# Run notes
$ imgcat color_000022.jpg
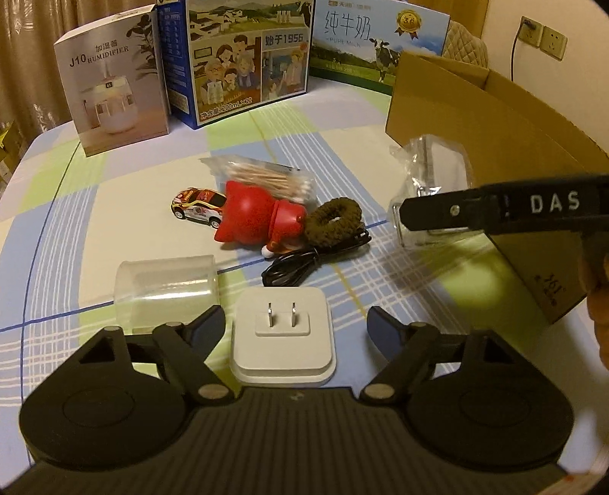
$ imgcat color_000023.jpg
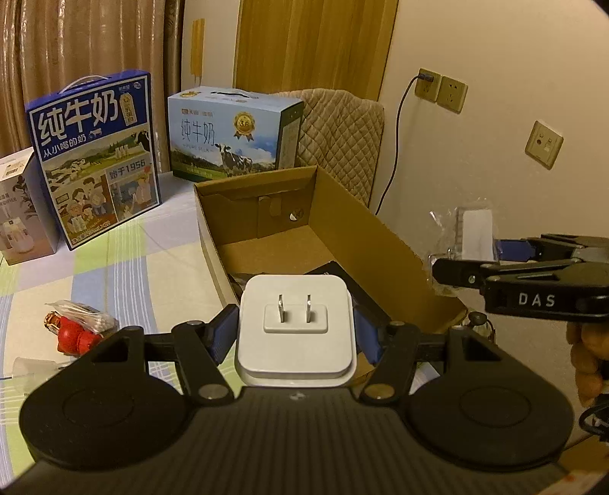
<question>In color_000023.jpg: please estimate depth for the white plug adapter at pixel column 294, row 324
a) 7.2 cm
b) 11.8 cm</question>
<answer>b) 11.8 cm</answer>
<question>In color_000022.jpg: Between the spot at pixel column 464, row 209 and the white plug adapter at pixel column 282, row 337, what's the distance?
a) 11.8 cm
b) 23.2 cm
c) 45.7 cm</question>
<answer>a) 11.8 cm</answer>
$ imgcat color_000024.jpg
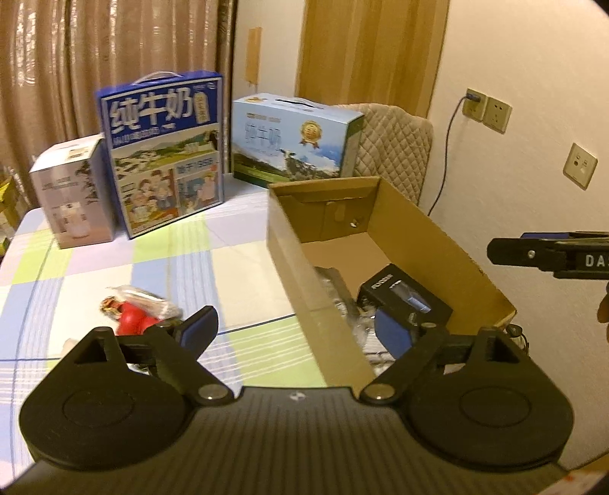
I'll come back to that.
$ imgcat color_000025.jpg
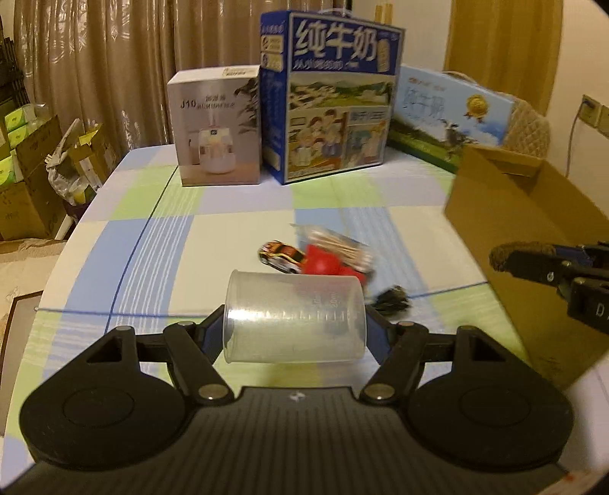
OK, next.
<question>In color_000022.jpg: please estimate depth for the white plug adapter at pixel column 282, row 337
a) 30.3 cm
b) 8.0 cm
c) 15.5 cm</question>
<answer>c) 15.5 cm</answer>
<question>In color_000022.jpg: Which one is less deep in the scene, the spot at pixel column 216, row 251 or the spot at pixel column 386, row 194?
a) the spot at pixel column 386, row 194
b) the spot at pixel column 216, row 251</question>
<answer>b) the spot at pixel column 216, row 251</answer>
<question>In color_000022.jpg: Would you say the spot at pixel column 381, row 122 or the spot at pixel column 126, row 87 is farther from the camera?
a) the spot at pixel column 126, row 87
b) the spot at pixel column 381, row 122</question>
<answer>b) the spot at pixel column 381, row 122</answer>
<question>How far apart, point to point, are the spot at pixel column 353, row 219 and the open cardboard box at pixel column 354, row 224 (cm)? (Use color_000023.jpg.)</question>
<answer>0.8 cm</answer>
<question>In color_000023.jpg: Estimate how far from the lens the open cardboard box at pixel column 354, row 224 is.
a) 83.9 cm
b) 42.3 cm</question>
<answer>b) 42.3 cm</answer>
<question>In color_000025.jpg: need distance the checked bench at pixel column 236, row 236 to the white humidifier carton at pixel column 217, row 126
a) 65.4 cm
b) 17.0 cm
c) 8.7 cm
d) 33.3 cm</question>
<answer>b) 17.0 cm</answer>
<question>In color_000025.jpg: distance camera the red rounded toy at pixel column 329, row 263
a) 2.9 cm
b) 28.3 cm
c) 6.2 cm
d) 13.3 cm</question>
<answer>b) 28.3 cm</answer>
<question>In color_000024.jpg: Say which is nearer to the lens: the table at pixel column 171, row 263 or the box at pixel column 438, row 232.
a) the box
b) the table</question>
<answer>a) the box</answer>
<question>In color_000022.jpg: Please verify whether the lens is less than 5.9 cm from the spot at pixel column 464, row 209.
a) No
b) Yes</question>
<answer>a) No</answer>
